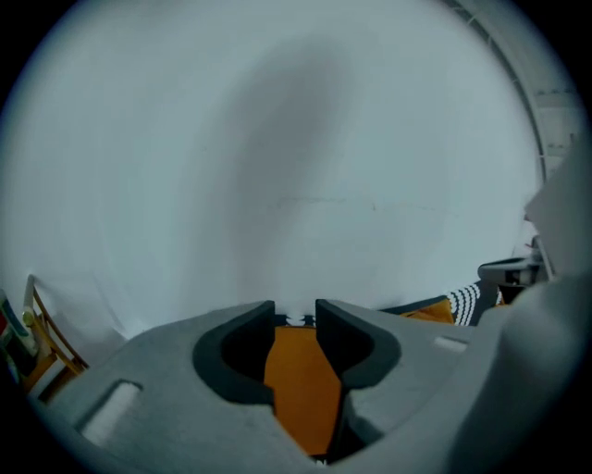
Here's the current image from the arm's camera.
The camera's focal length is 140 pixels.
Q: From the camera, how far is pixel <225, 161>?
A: Roughly 23.8 cm.
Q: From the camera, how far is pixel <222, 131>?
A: Roughly 22.0 cm.
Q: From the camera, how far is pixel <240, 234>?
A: Roughly 28.0 cm.
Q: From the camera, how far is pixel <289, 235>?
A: Roughly 28.5 cm.
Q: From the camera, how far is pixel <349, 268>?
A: Roughly 30.9 cm.
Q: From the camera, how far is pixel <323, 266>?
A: Roughly 30.6 cm.
